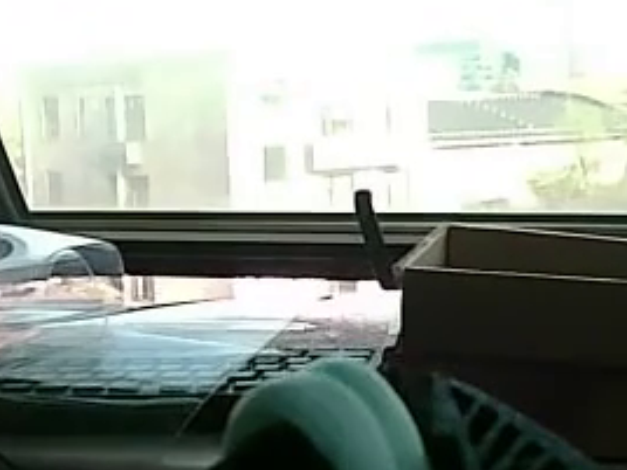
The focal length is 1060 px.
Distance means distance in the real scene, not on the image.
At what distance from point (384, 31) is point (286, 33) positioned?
0.086 metres

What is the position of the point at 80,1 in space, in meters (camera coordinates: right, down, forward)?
(-0.202, -0.205, 0.965)

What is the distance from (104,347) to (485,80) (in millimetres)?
398

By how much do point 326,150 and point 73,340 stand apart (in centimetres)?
32.4

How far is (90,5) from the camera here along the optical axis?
3.159 feet

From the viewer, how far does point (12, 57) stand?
3.265 ft

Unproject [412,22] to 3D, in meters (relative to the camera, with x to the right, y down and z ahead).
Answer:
(0.083, -0.180, 0.890)

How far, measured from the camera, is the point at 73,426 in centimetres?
57.7

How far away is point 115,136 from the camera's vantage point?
98.4 cm

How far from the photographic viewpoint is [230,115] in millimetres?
951

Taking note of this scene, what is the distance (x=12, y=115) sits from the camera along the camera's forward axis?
3.312 ft

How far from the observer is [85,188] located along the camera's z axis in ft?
3.300

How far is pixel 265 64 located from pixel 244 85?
0.088 feet

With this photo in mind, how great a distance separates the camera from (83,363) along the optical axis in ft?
2.089

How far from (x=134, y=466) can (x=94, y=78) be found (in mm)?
513

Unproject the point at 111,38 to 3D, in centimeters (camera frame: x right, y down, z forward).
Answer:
(-17.6, -17.3, 96.4)

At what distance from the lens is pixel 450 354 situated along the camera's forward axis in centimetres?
48.7
